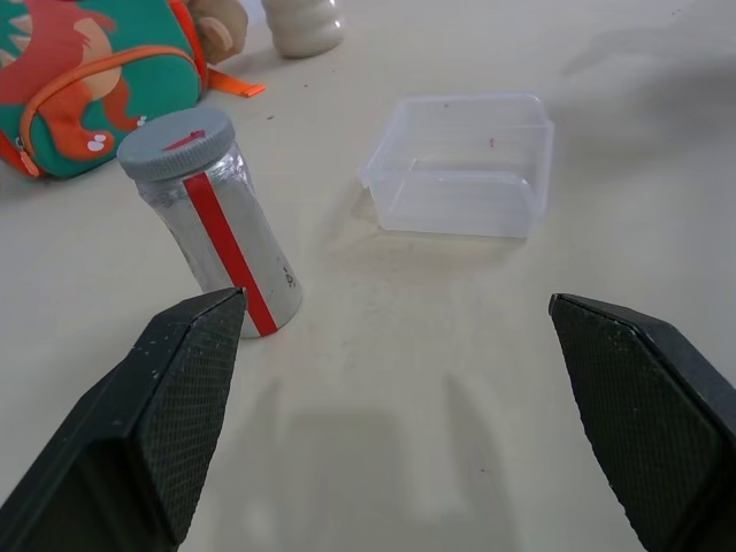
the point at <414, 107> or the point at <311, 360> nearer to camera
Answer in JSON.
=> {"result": "point at <311, 360>"}
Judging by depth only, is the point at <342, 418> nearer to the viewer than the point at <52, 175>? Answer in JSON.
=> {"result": true}
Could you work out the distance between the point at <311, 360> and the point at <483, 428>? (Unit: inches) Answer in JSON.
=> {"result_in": 3.4}
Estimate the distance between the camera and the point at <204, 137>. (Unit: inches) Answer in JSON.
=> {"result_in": 7.1}
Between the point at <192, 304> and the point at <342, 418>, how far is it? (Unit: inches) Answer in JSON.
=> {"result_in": 4.9}
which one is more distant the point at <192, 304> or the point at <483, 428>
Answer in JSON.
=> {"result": "point at <483, 428>"}
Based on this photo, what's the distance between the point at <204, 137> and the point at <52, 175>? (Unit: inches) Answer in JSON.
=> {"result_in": 15.6}
